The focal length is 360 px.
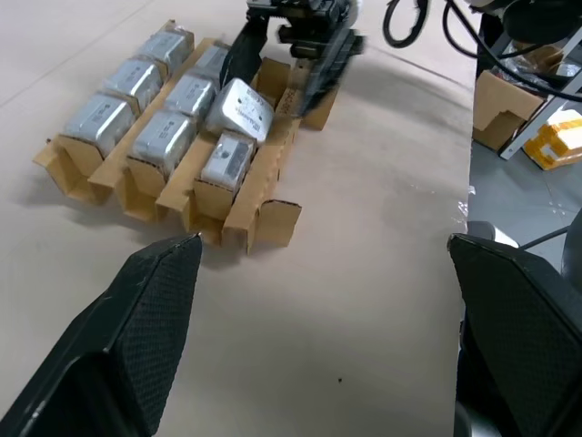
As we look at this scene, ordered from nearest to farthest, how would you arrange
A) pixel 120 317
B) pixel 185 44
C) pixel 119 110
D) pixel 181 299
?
pixel 120 317
pixel 181 299
pixel 119 110
pixel 185 44

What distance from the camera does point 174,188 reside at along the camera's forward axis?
8.73 inches

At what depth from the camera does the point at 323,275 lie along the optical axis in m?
0.247

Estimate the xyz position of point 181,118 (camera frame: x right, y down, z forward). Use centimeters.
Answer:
(-7.5, -7.0, 23.6)

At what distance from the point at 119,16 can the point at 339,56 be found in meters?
0.267

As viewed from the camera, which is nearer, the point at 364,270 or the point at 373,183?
the point at 364,270

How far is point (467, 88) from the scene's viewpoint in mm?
424

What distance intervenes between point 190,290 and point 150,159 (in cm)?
15.1

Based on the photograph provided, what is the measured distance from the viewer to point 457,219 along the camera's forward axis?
0.997 feet

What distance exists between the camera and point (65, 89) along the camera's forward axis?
0.974 feet

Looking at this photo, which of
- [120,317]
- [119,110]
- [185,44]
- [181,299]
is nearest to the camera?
[120,317]

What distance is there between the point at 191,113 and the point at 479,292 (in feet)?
0.707

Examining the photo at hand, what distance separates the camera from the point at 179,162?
0.760 ft

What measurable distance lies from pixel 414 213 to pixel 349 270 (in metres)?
0.086

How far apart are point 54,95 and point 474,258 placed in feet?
1.109

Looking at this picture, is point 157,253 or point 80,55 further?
point 80,55

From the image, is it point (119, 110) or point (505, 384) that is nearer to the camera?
point (505, 384)

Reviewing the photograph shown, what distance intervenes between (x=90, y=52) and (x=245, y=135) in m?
0.207

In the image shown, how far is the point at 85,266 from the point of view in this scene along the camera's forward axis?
21.8cm

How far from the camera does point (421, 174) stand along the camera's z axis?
32.5 centimetres

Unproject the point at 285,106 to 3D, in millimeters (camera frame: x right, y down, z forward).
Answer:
(-6, -91, 278)

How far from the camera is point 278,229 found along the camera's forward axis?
0.784ft

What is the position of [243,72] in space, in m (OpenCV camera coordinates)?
(-0.039, -0.117, 0.274)
